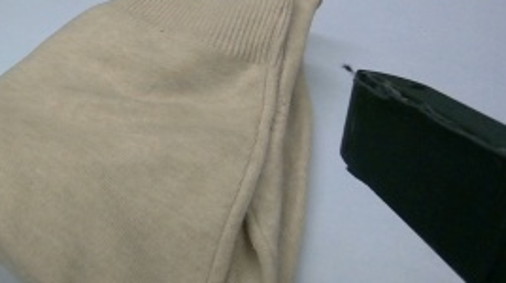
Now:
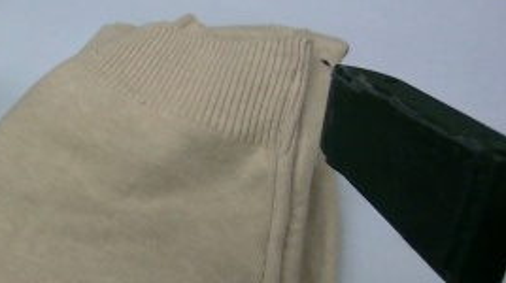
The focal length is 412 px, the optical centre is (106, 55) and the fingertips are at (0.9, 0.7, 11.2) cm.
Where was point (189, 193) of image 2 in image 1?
[197, 95]
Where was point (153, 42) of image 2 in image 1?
out of view
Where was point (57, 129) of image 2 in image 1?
[91, 47]
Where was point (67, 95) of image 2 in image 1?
[99, 24]
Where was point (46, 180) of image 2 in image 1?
[82, 80]
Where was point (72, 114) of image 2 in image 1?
[104, 36]
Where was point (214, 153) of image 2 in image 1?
[218, 67]
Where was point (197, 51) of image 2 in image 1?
[205, 0]
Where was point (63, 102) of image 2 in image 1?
[96, 29]
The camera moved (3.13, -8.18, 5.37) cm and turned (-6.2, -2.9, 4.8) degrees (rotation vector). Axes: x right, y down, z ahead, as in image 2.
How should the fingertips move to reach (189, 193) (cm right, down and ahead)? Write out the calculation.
In image 1: (197, 95)
Lens distortion: small
Without the rotation = (197, 95) rotated by (6.2, 2.9, -4.8) degrees = (220, 42)
Parallax in y = 42 − 193 = -151 px
Pixels from centre = 42 − 55 = -13 px
Depth = (focal length × move down − pixels from centre × move ahead) ÷ parallax = (412 × (-8.18) − (-13) × 5.37) ÷ (-151) = (-3370.16 − (-69.81)) ÷ (-151) = -3300.35 ÷ (-151) = 21.9 cm
Right of the camera = (x − centre x) × depth ÷ focal length = (189 − 106) × 21.9 ÷ 412 = 4.4 cm
Down from the camera = (y − centre y) × depth ÷ focal length = (193 − 55) × 21.9 ÷ 412 = 7.3 cm
Offset = (right, down, depth) − fingertips = (4.4, 7.3, 21.9) − (0.9, 0.7, 11.2) = (3.5, 6.6, 10.7) cm
Would the fingertips close on that exact spot? no
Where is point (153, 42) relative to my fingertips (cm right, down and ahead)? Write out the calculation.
In image 1: out of view, so can't triangulate
Estimated depth ≈ 27.1 cm
Right of the camera = (x − centre x) × depth ÷ focal length = (153 − 106) × 27.1 ÷ 412 = 3.1 cm
Down from the camera = (y − centre y) × depth ÷ focal length = (42 − 55) × 27.1 ÷ 412 = -0.9 cm
Offset = (right, down, depth) − fingertips = (3.1, -0.9, 27.1) − (0.9, 0.7, 11.2) = (2.2, -1.6, 15.9) cm
Would the fingertips close on that exact spot? no
